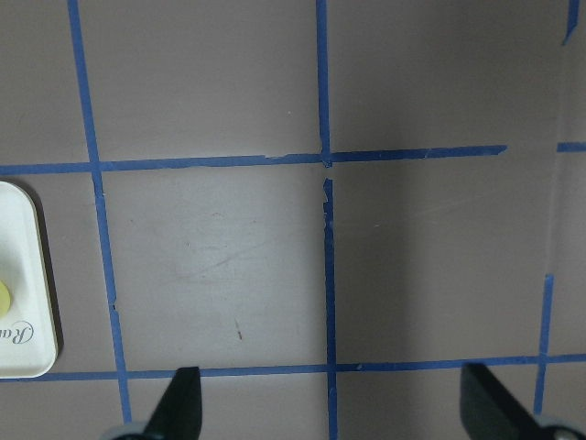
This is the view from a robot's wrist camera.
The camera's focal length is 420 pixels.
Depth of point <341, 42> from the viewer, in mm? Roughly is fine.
Depth: 416 mm.
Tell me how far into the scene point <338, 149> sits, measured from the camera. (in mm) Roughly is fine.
About 438 mm from the camera.
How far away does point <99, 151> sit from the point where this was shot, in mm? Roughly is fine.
Estimated at 437 mm.
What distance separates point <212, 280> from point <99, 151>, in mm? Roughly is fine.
Around 178 mm.
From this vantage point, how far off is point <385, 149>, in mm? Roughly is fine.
Its depth is about 438 mm.
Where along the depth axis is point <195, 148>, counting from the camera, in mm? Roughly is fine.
It's roughly 437 mm from the lens.
